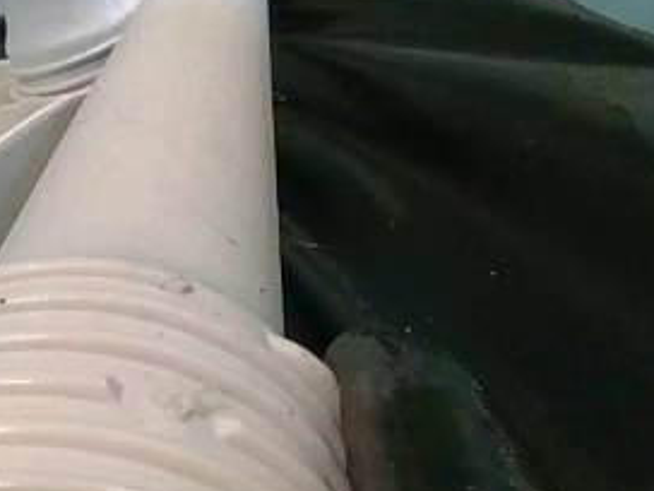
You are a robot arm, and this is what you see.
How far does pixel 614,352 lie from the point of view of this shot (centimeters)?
13.4 centimeters.
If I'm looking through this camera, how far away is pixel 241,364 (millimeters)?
Maybe 72 millimeters.
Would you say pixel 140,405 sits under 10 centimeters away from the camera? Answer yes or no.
yes
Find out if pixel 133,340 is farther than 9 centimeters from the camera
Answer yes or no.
no
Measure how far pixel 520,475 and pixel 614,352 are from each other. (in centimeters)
The distance is about 7.2 centimeters.
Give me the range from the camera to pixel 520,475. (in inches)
Pixel 520,475 sits about 2.6 inches away.
